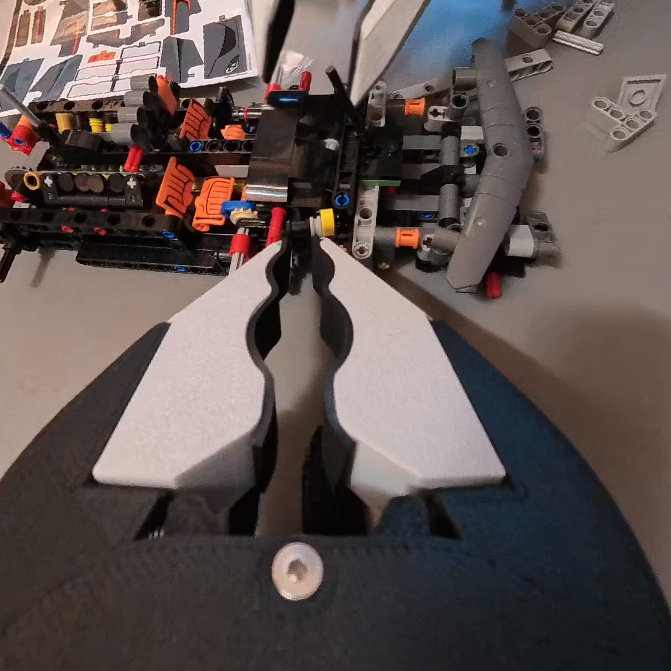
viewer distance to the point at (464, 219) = 14.4 cm
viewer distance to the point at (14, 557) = 5.4 cm
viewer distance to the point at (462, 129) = 16.8 cm
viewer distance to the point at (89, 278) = 18.3 cm
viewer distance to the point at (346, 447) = 7.2 cm
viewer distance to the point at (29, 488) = 6.1 cm
